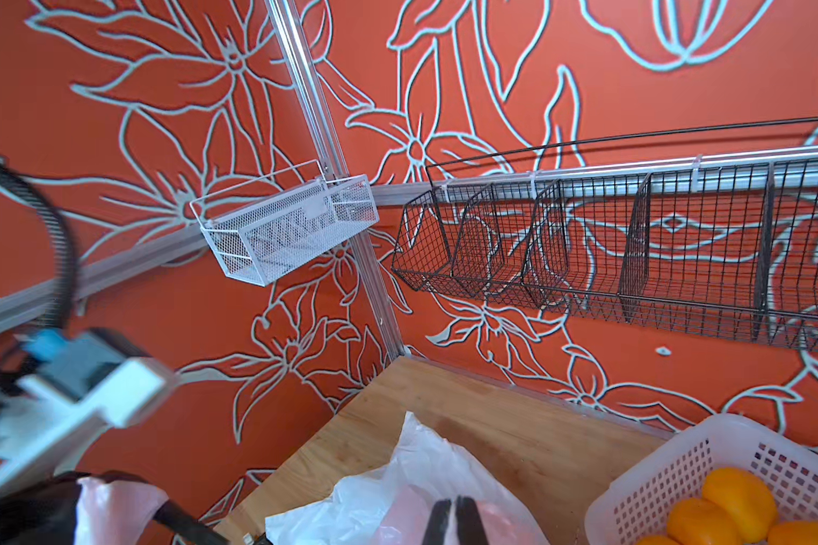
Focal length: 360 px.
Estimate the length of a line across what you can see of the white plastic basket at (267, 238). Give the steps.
Actual span ≈ 28.0 cm
Edge pixels: (212, 249), (370, 191)
Span in pixels = √((370 - 212)² + (249 - 191)²) = 168 px
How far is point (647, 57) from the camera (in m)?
0.394
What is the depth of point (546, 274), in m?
0.597
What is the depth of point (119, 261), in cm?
50.6
